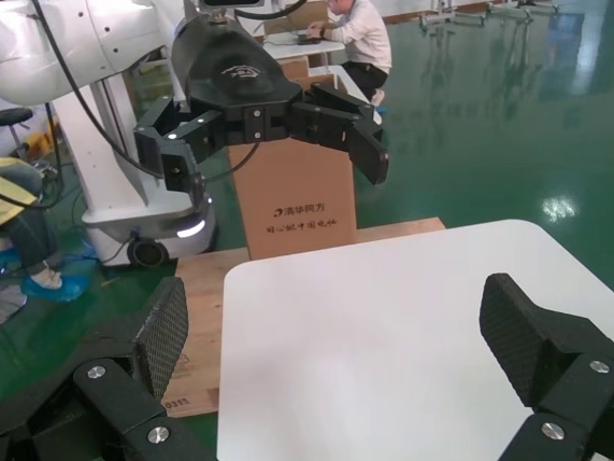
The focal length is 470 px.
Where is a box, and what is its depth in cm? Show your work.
Location: (294, 180)
Endpoints: (239, 204), (353, 185)
Size in the image = √((353 - 239)² + (204 - 185)²) = 116 px
Physical size ≈ 36.3 cm
Distance = focal length · physical size / size in the image = 470 · 36.3 / 116 = 147.1 cm
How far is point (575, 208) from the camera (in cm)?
202.8
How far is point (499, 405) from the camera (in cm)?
53.0
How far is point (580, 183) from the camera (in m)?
2.183
